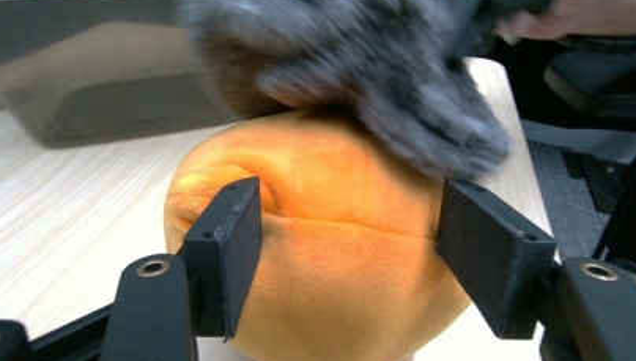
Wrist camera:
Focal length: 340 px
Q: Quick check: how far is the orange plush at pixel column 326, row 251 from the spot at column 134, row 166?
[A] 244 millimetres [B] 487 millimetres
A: A
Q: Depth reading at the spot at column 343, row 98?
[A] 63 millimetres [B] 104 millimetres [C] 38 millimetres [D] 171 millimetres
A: B
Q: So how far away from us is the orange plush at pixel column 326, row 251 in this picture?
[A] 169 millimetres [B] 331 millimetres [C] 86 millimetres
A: C
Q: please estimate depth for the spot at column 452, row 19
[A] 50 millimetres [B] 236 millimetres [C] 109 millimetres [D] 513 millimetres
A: C
